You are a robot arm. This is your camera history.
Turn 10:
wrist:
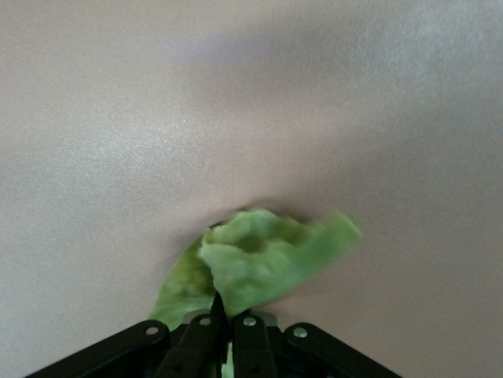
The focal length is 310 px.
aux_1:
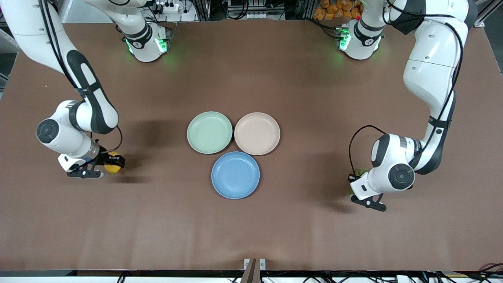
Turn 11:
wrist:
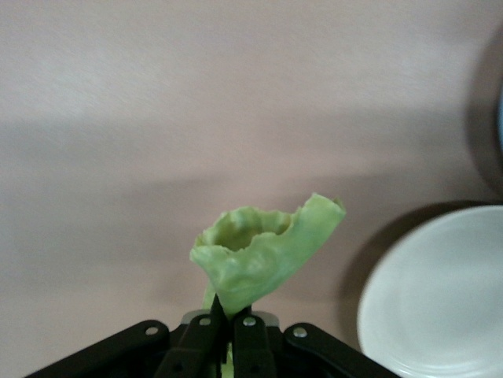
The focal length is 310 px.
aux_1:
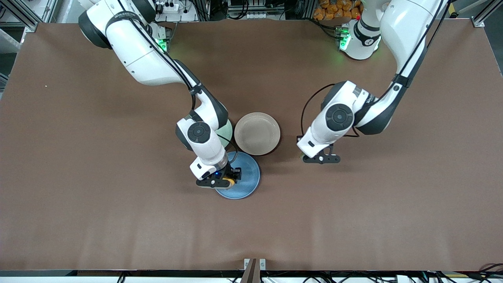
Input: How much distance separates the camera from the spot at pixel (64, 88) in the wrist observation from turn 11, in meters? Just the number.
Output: 0.230
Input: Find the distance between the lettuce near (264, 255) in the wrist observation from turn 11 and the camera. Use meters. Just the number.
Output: 0.124
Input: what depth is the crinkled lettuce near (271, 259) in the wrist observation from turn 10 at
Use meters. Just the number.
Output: 0.132
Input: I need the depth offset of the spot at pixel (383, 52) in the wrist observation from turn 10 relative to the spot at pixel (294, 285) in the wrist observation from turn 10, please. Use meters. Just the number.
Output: -0.029
